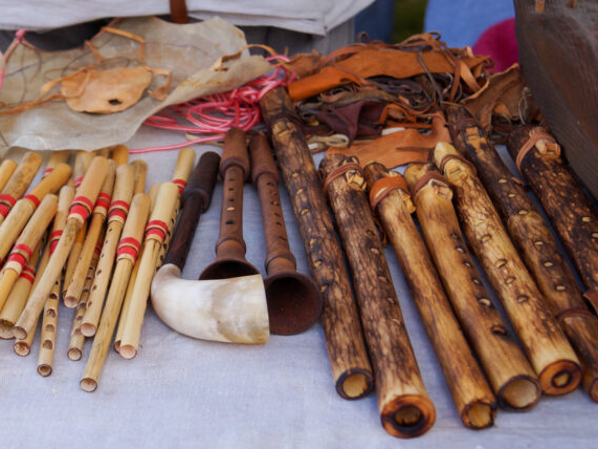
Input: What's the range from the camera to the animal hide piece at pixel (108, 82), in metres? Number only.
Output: 1.631
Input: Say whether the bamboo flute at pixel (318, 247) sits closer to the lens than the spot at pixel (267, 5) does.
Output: Yes.
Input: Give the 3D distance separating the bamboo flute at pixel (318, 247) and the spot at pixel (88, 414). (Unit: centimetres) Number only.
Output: 31.8
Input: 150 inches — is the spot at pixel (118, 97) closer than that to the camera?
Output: Yes.
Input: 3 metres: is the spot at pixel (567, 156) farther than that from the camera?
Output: No.
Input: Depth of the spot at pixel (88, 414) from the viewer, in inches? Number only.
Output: 45.1
